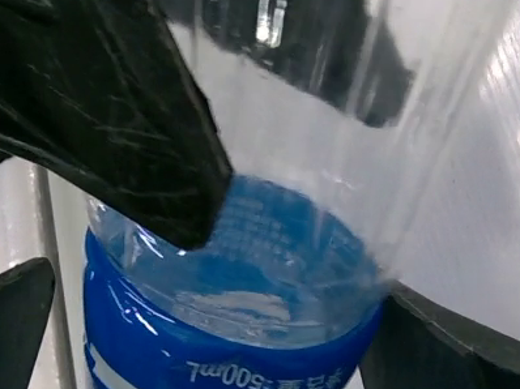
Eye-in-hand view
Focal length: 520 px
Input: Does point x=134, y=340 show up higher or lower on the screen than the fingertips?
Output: lower
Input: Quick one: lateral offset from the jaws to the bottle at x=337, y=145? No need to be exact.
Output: right: 71 mm
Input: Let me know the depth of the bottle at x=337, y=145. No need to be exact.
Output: 278 mm
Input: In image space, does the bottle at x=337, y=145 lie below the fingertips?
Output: no
